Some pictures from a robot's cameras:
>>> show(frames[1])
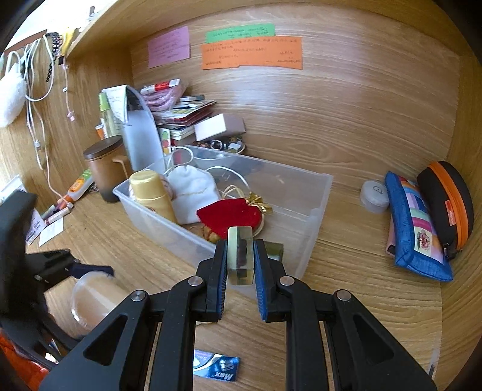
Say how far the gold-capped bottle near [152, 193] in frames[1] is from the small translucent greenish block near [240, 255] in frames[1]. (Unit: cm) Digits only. 13
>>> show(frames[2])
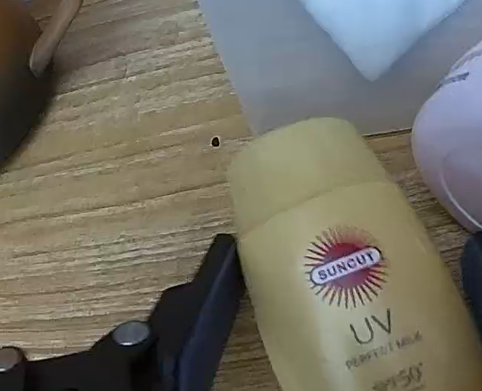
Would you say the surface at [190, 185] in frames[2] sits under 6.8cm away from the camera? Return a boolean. False
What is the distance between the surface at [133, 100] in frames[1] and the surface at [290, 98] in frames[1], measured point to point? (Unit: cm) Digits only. 30
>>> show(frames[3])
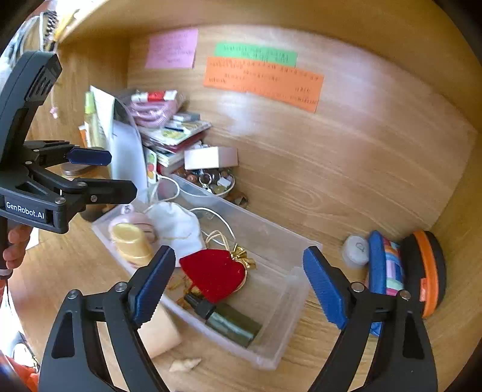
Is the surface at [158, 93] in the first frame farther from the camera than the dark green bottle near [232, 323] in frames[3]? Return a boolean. True
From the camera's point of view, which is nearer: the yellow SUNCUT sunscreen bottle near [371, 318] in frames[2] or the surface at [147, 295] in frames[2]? yellow SUNCUT sunscreen bottle near [371, 318] in frames[2]
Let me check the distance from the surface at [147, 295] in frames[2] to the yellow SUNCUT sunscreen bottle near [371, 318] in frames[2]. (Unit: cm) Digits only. 7
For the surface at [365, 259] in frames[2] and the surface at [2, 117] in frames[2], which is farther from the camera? surface at [2, 117] in frames[2]
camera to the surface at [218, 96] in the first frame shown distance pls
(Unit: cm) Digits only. 35
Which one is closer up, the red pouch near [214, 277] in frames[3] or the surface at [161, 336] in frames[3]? surface at [161, 336] in frames[3]
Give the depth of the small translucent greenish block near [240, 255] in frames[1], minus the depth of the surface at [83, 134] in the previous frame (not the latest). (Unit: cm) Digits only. -6
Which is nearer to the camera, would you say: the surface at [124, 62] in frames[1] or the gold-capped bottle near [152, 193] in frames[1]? gold-capped bottle near [152, 193] in frames[1]
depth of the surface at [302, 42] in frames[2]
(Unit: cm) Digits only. 10
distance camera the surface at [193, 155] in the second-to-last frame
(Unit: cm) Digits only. 15
